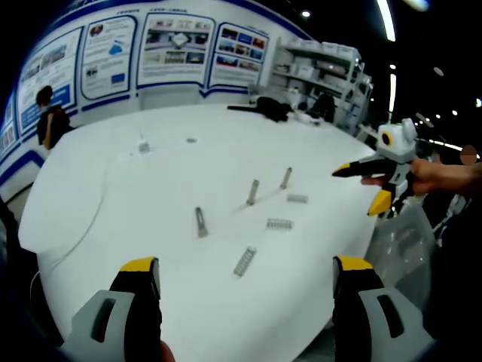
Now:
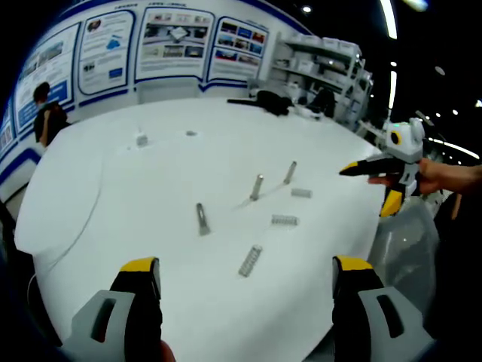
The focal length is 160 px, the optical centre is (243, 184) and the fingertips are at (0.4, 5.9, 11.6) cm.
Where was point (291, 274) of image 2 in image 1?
[286, 275]
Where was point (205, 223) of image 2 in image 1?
[204, 226]
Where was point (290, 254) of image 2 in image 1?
[284, 256]
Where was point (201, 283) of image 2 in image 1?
[198, 282]
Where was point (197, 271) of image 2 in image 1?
[195, 271]
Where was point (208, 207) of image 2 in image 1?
[207, 210]
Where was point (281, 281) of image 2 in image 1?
[275, 281]
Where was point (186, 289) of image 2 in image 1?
[184, 287]
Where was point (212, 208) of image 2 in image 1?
[211, 212]
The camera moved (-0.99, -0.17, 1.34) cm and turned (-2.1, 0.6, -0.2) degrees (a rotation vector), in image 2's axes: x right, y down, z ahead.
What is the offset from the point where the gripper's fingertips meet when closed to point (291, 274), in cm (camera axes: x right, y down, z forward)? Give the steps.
Same point in image 1: (286, 275)
Lens distortion: too large to triangulate
Estimated depth: about 20.9 cm
Right of the camera: about 7.3 cm
Down from the camera: about 13.8 cm
Offset = (right, down, depth) - fingertips = (7.3, 13.8, 20.9) - (0.4, 5.9, 11.6) = (6.9, 7.9, 9.3) cm
Between the fingers? no
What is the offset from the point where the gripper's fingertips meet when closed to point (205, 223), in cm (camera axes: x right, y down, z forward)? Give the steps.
Same point in image 1: (204, 226)
Lens distortion: small
Corrected for the turn = (204, 226) rotated by (2.1, -0.6, 0.2) degrees = (202, 220)
Disparity in x = 202 - 205 = -3 px, too small to triangulate
Estimated depth: about 24.7 cm
Right of the camera: about -6.1 cm
Down from the camera: about 6.3 cm
Offset = (right, down, depth) - fingertips = (-6.1, 6.3, 24.7) - (0.4, 5.9, 11.6) = (-6.5, 0.4, 13.1) cm
Between the fingers? no
